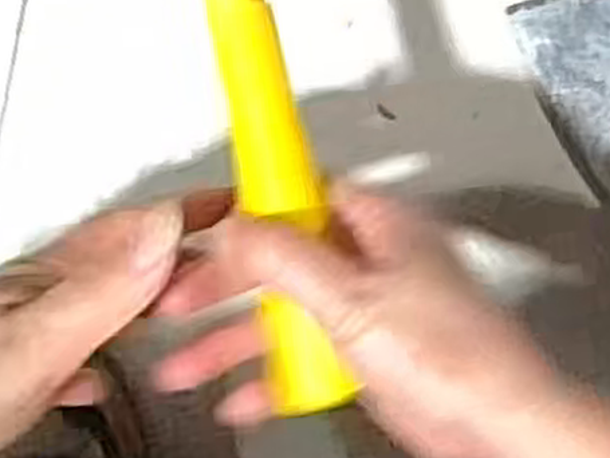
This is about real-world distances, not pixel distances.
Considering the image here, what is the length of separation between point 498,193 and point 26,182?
25.0 cm

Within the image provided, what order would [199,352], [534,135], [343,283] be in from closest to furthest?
[343,283]
[199,352]
[534,135]

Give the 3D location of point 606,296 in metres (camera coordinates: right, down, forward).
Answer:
(0.159, 0.036, 0.550)

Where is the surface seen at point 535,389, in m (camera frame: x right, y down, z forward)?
(0.069, 0.048, 0.313)

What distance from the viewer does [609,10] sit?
53.0 cm

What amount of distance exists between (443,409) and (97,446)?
0.926 ft

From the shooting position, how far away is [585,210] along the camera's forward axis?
54.7 centimetres

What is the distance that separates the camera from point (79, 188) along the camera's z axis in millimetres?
582

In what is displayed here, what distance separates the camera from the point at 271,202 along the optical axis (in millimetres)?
345

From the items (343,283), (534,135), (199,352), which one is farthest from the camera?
(534,135)

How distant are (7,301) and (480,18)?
31.0cm

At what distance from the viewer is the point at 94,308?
320mm

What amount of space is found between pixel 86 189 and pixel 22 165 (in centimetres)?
3.5

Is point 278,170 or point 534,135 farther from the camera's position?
point 534,135

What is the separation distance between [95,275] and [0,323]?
0.029 metres

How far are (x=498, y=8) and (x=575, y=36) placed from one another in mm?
43

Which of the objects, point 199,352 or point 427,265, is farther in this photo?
point 199,352

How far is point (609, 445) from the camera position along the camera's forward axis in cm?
30.2

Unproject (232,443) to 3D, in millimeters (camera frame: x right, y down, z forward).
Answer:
(-40, 121, 610)

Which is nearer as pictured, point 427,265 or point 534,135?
point 427,265

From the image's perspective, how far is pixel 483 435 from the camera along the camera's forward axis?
12.39 inches

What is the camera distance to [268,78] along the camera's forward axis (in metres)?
0.350

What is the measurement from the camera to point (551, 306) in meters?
0.555
